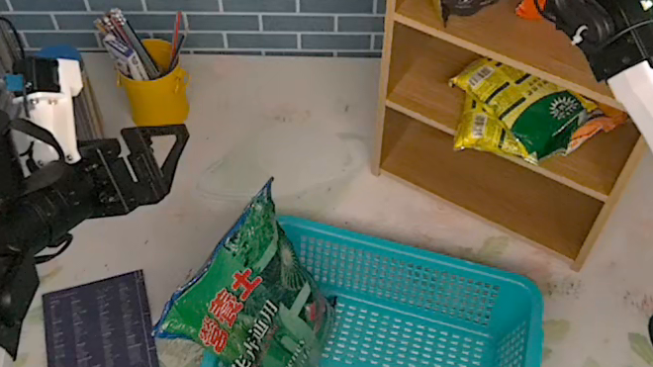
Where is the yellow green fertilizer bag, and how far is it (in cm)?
(503, 109), 88.6 cm
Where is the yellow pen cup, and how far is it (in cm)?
(155, 103), 111.0 cm
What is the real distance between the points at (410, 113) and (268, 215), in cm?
25.7
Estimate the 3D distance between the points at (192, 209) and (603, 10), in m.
0.699
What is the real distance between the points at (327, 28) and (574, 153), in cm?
49.2
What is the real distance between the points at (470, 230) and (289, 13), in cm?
45.2
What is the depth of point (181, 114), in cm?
114.9
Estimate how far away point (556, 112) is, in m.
0.892
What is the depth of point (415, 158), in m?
1.088
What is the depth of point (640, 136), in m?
0.538
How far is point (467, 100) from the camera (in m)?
0.930
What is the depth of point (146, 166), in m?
0.607
